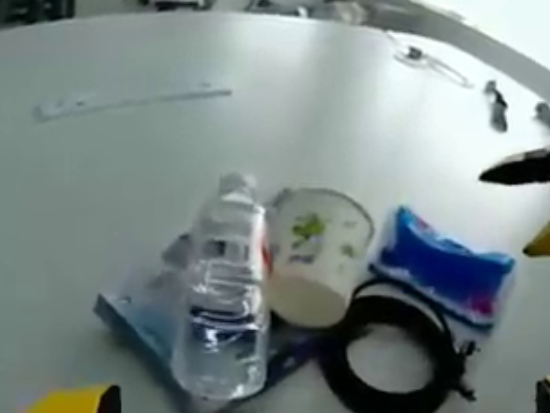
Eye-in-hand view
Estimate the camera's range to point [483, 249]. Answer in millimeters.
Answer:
393 millimeters
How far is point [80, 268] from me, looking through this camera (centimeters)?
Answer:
27.2 centimeters
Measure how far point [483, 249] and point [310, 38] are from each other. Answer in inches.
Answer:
31.6 inches
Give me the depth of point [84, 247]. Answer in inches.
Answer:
11.4 inches
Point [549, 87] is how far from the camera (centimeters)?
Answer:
174.0 centimeters
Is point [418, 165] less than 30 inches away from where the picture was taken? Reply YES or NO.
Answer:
YES
